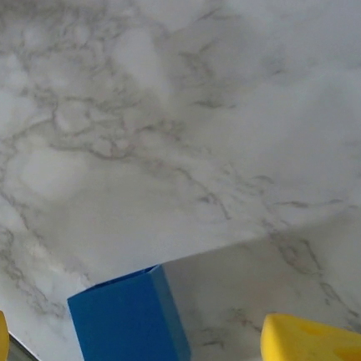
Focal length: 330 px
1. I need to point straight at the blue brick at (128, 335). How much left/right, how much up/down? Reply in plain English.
Shift it 0.2 cm left and 1.2 cm down.
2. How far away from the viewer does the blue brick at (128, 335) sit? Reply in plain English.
10.7 cm or so.
